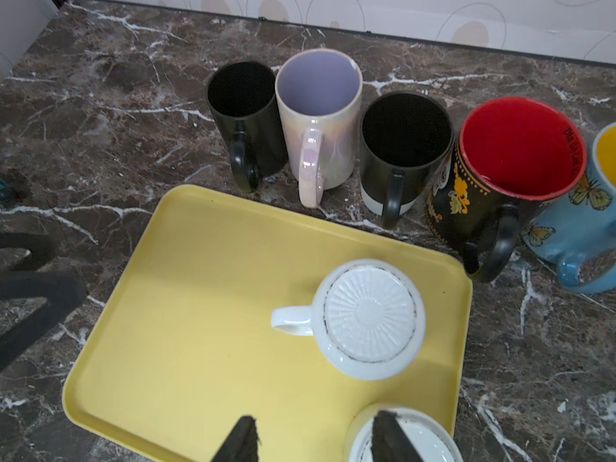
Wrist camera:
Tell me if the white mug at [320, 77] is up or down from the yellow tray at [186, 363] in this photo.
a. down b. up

b

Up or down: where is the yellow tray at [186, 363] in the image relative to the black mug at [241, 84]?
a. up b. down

b

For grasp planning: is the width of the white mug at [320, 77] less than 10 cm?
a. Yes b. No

a

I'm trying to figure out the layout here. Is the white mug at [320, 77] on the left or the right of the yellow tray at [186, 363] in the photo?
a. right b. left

a

